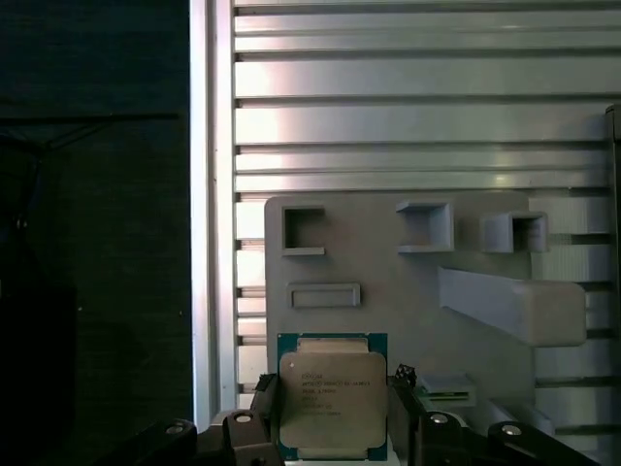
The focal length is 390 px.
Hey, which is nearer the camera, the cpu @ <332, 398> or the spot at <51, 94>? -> The cpu @ <332, 398>
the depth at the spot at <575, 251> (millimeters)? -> 319 millimeters
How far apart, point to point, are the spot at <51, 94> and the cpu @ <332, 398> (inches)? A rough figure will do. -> 55 inches
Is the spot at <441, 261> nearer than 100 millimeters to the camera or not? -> No
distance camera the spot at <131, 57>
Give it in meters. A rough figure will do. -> 1.17 meters
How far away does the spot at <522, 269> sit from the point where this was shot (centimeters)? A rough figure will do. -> 31 centimeters
